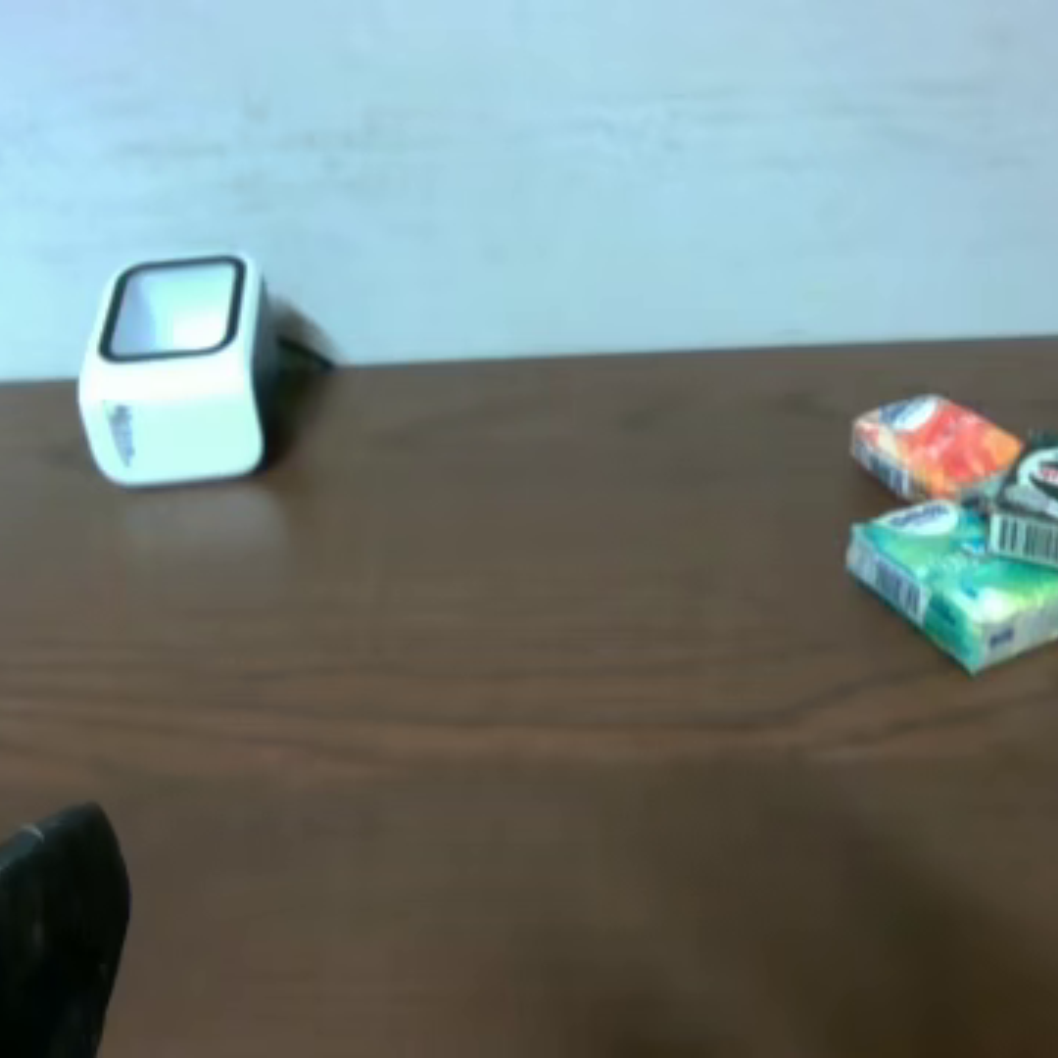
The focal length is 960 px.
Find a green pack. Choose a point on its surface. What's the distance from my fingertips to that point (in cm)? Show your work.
Where the fingertips would meet: at (585, 875), depth ≈ 9.5 cm
Green pack: at (991, 603), depth ≈ 35.0 cm
Forward = object depth - fingertip depth = 35.0 - 9.5 = 25.5 cm
Right of the fingertips ≈ 14.9 cm
Down from the fingertips ≈ -0.6 cm
Straight-line distance = √(forward² + right² + down²) = √(25.5² + 14.9² + (-0.6)²) = 29.5 cm
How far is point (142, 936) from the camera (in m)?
0.283
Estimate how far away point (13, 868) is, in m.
0.078
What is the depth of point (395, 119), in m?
0.525
